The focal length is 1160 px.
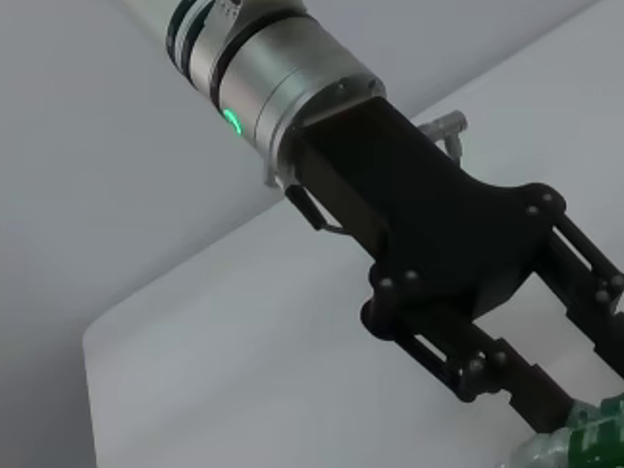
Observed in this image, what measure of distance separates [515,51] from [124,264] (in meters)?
0.352

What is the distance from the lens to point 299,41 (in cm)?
47.5

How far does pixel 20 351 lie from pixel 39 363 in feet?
0.057

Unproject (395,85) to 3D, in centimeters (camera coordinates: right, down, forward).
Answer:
(6.6, -11.8, 92.0)

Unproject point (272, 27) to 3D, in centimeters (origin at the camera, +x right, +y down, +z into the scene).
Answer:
(-1.6, -8.5, 47.9)

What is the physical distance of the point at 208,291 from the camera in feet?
2.672

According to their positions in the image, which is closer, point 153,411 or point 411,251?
point 411,251

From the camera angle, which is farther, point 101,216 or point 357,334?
point 101,216

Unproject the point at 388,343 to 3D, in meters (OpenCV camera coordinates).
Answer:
(0.039, 0.056, 0.601)

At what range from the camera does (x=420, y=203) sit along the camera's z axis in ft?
1.433

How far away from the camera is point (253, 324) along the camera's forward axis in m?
0.719

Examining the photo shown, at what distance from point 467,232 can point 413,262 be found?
2.5cm

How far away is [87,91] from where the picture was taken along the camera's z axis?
0.851 metres

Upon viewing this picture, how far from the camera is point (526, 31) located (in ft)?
3.044

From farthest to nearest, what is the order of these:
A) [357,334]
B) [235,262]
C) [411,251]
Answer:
[235,262] > [357,334] > [411,251]

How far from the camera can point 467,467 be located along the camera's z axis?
472mm

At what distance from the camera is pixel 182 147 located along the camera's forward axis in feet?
2.896

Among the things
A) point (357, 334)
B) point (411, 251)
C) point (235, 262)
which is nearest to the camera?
point (411, 251)

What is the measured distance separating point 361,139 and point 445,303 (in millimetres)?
77

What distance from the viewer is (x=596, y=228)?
1.954ft

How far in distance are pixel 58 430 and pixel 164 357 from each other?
8.16 inches

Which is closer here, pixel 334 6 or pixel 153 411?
pixel 153 411

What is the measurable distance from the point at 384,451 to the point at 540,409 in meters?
0.117
